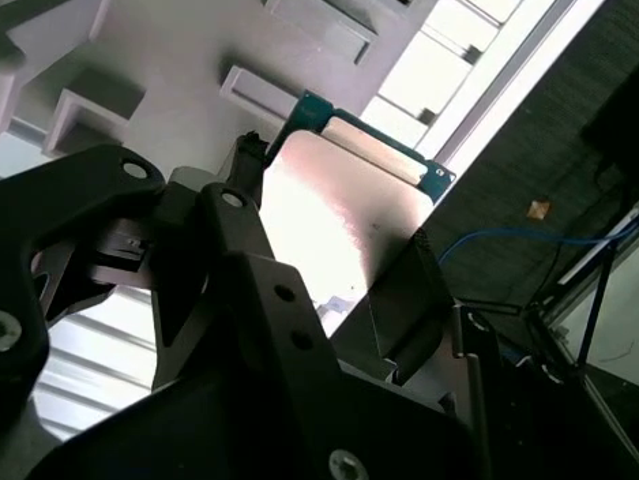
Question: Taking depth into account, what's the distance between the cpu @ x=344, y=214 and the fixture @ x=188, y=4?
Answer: 6.8 inches

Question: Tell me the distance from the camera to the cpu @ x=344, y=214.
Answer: 5.8 inches

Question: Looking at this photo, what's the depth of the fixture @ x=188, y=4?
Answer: 10.3 inches

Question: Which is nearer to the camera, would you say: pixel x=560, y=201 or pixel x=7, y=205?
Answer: pixel x=7, y=205

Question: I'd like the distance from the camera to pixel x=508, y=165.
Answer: 49.2 inches

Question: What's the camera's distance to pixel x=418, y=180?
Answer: 6.0 inches

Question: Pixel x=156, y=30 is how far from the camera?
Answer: 10.5 inches

